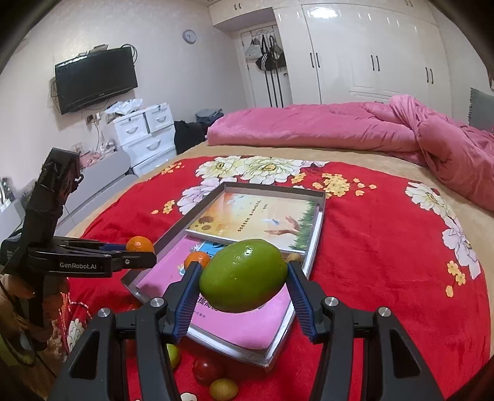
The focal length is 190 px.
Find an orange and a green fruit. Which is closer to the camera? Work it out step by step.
Orange: pixel (138, 244), depth ~ 19.5 cm
Green fruit: pixel (247, 272), depth ~ 9.7 cm
Depths: 9.7 < 19.5
Closer to the camera: green fruit
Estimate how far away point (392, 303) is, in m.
0.155
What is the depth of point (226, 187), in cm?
42.6
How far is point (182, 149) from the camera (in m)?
1.593
